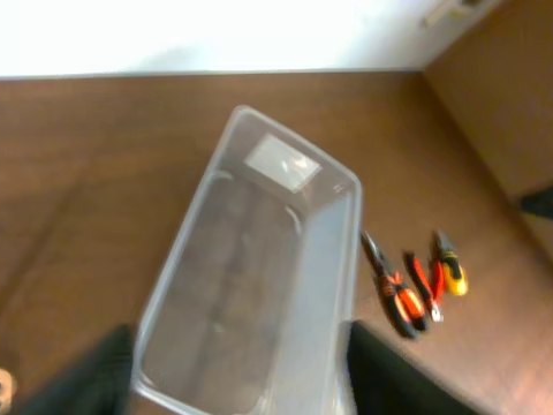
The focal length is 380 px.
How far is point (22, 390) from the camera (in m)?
0.303
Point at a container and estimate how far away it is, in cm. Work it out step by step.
Location: (242, 340)
Opposite edges: (168, 256), (355, 273)
Span in the image = √((355 - 168)² + (273 - 256)²) = 188 px
Actual span ≈ 20.7 cm
Distance from the camera = focal length × actual span / span in the image = 380 × 20.7 / 188 = 41.8 cm
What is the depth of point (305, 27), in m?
0.596
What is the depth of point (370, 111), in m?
0.754
